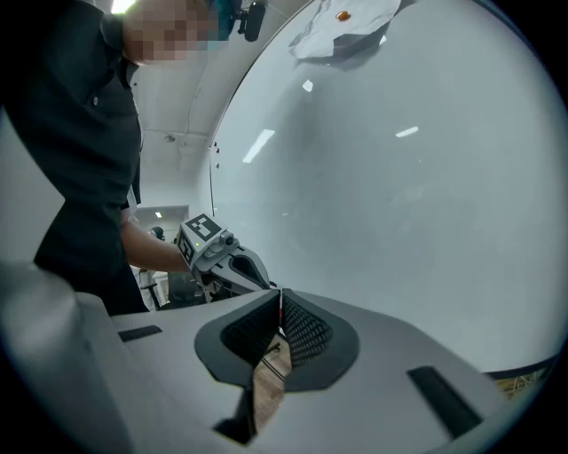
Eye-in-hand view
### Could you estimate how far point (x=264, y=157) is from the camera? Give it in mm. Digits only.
312

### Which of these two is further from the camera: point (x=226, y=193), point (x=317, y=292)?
point (x=226, y=193)

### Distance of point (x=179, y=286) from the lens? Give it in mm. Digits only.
1241

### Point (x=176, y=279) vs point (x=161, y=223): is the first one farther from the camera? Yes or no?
no

